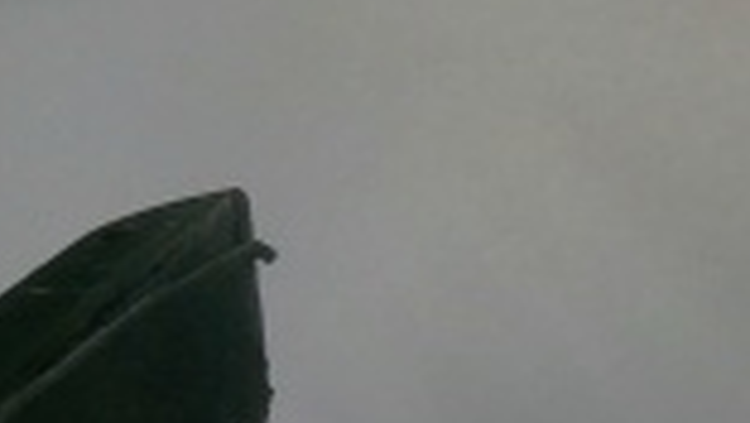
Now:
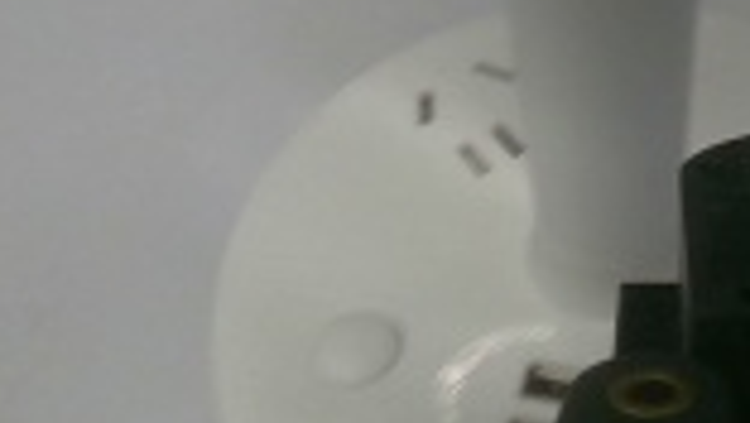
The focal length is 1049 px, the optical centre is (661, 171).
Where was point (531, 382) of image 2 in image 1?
out of view
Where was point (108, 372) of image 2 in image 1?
out of view
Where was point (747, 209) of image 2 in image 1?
out of view
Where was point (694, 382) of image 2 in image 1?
on the gripper
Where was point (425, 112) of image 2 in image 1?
out of view
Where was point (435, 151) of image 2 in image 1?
out of view
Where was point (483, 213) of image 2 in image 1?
out of view
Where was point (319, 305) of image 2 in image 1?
out of view
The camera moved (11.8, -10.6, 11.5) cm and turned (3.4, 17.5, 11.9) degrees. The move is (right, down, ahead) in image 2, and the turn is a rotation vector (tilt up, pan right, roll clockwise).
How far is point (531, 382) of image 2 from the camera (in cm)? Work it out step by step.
Match in image 1: out of view, so can't triangulate
Depth ~ 14.2 cm
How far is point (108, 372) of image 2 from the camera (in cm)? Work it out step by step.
Match in image 1: out of view, so can't triangulate
Depth ~ 17.4 cm
